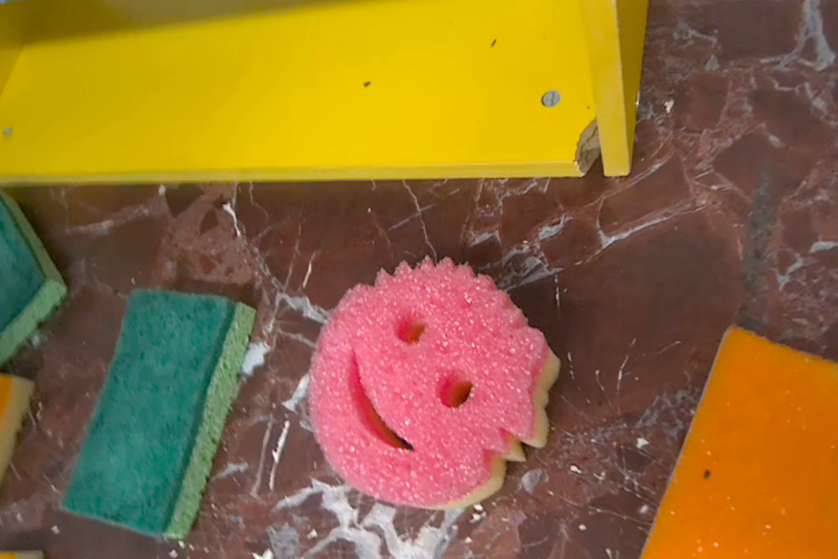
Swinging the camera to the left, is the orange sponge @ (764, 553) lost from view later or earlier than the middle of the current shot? earlier
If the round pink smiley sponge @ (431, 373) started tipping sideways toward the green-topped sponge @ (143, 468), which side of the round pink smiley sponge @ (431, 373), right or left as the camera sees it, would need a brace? left
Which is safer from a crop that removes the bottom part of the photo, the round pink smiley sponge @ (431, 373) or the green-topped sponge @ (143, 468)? the round pink smiley sponge
